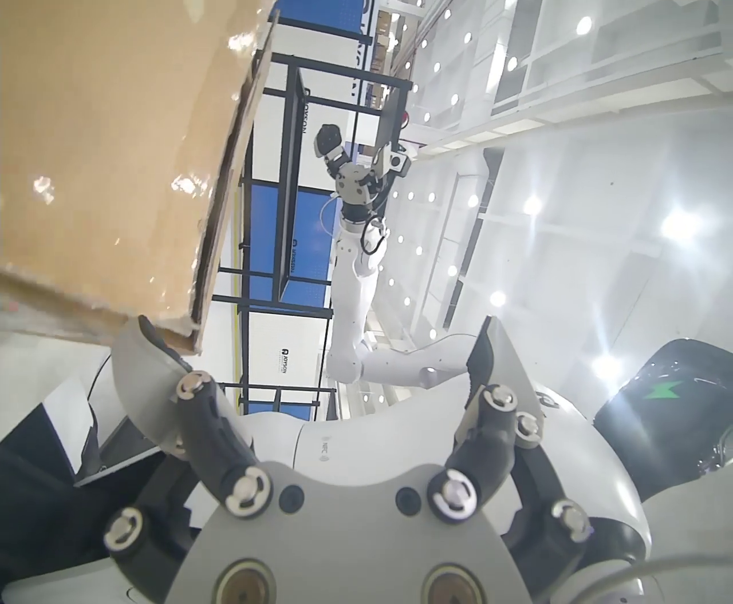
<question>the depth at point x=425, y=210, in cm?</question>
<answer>653.6 cm</answer>
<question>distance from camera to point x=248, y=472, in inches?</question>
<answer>2.3 in</answer>
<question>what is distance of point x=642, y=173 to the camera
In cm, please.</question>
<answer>332.3 cm</answer>
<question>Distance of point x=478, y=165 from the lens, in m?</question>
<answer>5.444 m</answer>
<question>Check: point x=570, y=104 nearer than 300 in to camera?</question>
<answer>yes</answer>
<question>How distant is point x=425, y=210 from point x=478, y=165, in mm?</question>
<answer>1461 mm</answer>
